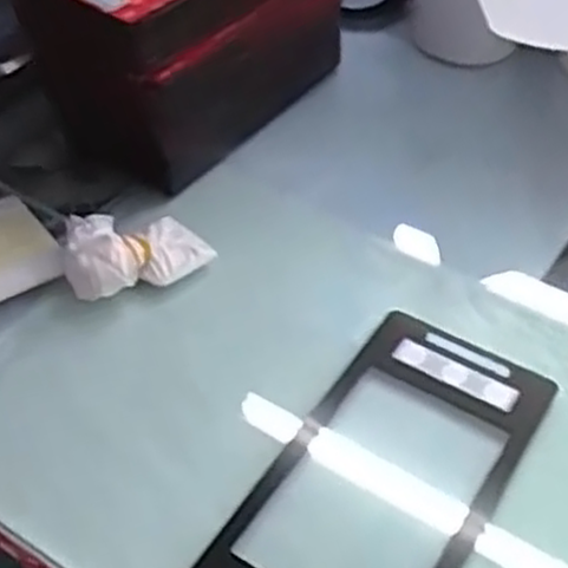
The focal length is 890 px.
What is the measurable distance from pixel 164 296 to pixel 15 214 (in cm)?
11.0

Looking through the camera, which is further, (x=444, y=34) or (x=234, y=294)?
(x=444, y=34)

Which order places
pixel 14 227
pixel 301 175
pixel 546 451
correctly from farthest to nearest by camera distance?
pixel 301 175
pixel 14 227
pixel 546 451

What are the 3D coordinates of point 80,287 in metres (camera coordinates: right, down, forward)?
(-0.113, 0.002, 0.495)

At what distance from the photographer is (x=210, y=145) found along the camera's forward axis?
1.942 feet

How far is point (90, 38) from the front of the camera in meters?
0.52

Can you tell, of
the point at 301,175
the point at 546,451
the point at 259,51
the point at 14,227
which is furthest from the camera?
the point at 301,175

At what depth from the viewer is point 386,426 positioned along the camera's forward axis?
0.47 meters

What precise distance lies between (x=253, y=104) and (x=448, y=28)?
171 millimetres

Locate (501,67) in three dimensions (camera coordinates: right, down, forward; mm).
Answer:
(169, -168, 690)

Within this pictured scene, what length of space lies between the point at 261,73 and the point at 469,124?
0.20 meters

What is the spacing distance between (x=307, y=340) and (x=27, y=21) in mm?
303

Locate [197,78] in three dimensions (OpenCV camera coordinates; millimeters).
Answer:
(-53, -126, 548)

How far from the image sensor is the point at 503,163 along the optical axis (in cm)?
73.4

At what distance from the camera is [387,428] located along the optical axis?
46.6 cm

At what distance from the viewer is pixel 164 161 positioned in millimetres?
551

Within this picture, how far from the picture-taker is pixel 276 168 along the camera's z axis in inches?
25.72

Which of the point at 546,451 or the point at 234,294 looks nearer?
the point at 546,451

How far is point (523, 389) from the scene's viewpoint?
46.3cm

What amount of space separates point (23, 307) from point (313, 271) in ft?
0.82

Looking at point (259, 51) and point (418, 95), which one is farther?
point (418, 95)

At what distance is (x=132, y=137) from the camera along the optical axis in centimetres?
54.9

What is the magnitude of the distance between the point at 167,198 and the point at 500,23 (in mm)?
241
